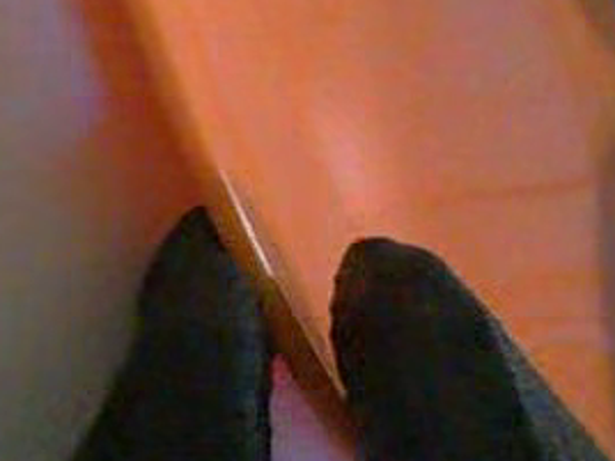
depth of the spot at column 444, row 283:
86 mm
farthest of the spot at column 304, row 368 and the spot at column 508, row 443:
the spot at column 304, row 368
the spot at column 21, row 92 range from camera:
97 mm
the spot at column 469, row 333 distance to camera:
78 mm
